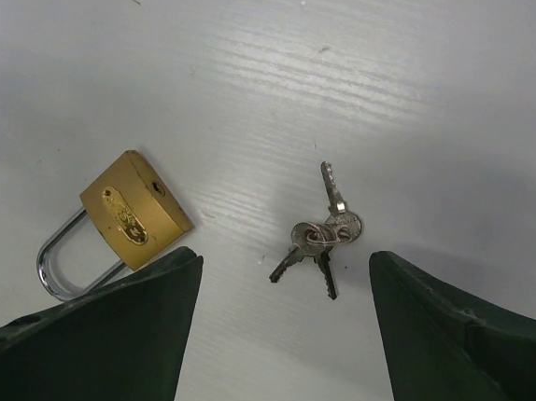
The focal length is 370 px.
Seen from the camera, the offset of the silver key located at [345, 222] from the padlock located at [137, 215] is 11.4 cm right, 0.3 cm down and 1.3 cm back.
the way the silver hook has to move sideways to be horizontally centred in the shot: right.
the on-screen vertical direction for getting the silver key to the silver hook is down
